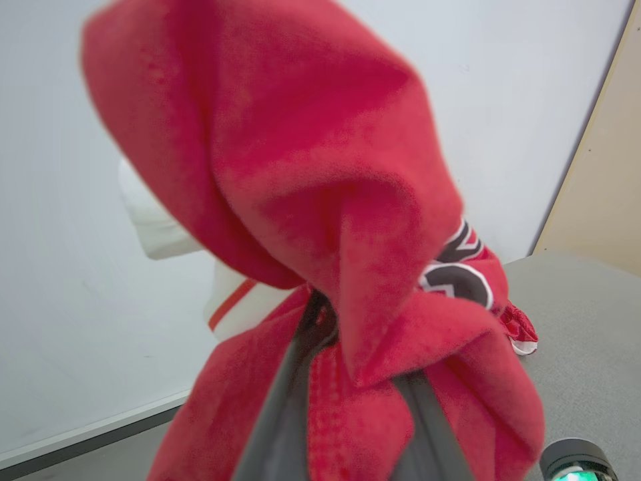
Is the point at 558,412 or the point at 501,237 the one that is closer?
the point at 558,412

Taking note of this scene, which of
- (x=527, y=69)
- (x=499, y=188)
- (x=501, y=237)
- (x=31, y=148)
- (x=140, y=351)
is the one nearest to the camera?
(x=31, y=148)

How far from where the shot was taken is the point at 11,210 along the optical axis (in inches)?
17.89

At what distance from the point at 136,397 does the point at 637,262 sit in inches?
72.98

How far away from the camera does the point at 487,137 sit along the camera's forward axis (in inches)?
40.01

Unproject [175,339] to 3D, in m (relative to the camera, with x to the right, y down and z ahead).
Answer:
(-0.297, 0.204, 0.671)

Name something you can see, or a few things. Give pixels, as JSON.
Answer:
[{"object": "cloth", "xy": [314, 201]}]

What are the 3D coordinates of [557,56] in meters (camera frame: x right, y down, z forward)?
(0.810, -0.635, 1.058)

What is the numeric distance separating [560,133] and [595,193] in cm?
31.6

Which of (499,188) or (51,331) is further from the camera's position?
(499,188)

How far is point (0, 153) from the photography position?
42.7cm

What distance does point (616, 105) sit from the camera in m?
1.22

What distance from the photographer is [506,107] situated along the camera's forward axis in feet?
3.32

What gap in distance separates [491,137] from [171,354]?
1.09 meters

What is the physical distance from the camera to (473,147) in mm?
995

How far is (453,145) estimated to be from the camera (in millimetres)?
942

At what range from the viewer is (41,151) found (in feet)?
1.48

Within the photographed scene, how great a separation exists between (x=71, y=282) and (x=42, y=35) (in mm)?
347
